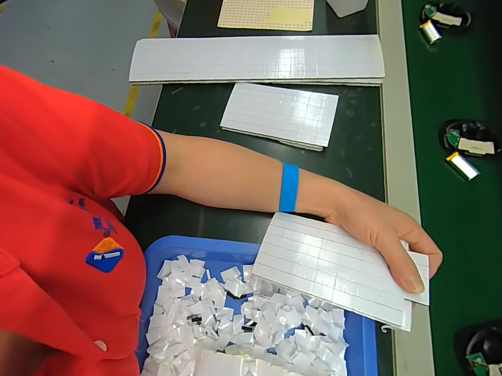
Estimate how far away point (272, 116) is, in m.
0.36
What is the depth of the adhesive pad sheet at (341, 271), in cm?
25.7
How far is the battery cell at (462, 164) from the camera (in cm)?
33.9
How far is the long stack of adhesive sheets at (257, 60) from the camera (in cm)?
39.7
